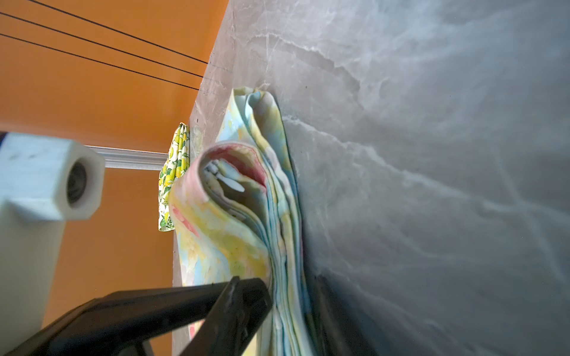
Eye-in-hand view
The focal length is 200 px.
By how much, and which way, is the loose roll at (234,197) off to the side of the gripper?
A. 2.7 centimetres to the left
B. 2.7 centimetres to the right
A.
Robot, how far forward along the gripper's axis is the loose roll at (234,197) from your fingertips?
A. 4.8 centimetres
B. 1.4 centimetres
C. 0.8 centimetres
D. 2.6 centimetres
A.
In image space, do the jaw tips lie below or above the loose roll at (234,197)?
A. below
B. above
A.
